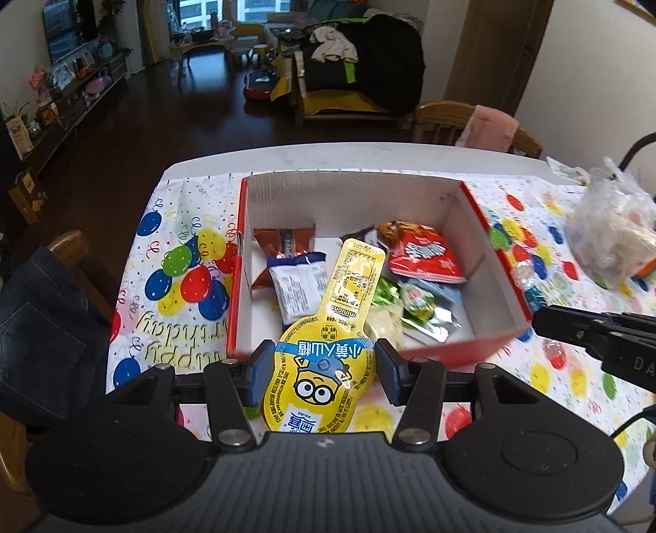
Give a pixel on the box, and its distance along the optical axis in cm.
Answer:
(349, 187), 35.8 cm

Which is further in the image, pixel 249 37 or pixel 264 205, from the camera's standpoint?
pixel 249 37

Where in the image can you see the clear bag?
(615, 242)

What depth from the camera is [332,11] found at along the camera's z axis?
2388 mm

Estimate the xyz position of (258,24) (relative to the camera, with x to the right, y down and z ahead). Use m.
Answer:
(-0.898, -3.349, 3.059)

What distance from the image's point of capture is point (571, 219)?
47.1 centimetres

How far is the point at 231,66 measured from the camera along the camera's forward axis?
2.889m

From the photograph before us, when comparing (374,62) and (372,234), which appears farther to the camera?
(374,62)

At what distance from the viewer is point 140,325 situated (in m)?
0.320

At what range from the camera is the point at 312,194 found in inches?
14.20

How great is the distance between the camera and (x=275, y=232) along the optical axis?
36.8 centimetres

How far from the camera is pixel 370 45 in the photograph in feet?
4.772

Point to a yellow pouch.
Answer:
[324,369]

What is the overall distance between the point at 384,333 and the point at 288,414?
0.176m

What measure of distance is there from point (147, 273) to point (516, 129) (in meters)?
1.007

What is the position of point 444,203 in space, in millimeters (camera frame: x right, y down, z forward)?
(161, -95, 387)

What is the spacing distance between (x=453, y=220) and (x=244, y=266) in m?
0.279

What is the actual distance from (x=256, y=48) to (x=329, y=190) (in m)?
3.744

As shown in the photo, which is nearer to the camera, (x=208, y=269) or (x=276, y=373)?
(x=276, y=373)

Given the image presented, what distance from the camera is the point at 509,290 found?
0.276 m
